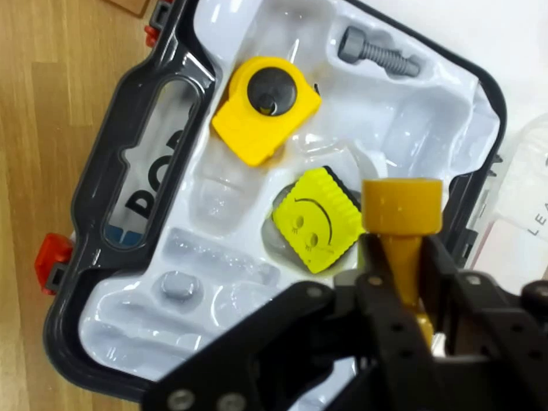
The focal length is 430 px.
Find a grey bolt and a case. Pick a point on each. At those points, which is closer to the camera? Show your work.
Grey bolt: at (379, 52), depth ≈ 27.3 cm
Case: at (90, 192), depth ≈ 24.7 cm
Compare the depths: 24.7 < 27.3
Closer: case
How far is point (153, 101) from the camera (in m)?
0.247
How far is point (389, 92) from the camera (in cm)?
29.1
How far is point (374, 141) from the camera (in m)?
0.308
